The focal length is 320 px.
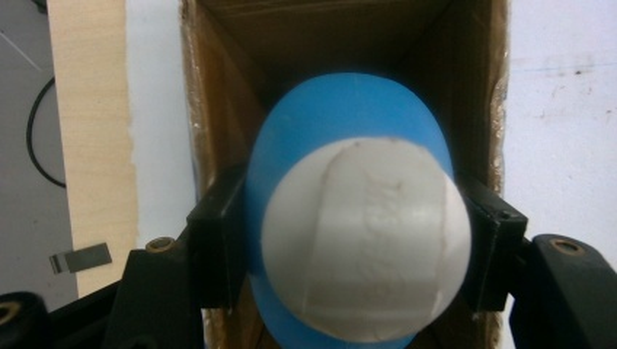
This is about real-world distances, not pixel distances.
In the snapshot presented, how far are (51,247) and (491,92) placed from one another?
4.372 feet

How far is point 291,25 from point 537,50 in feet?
0.729

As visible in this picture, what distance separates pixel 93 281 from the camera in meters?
0.306

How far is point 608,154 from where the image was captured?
0.248m

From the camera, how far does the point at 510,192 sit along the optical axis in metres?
0.255

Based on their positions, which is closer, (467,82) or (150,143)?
(467,82)

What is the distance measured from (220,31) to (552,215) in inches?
11.10

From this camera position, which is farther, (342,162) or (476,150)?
(476,150)

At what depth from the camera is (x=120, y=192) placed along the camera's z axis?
0.295 metres

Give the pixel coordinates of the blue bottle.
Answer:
[348,146]

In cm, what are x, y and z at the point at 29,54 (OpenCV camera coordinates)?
(-88.2, -38.1, 99.2)

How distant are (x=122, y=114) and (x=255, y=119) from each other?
7.32 inches

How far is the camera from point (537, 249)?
0.226 feet

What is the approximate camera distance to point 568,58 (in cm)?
24.5

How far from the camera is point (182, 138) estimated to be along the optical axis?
0.895ft

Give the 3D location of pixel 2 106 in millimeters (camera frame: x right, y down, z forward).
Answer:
(-988, -219, 1012)

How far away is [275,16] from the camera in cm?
12.1

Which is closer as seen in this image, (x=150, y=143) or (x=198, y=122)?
(x=198, y=122)
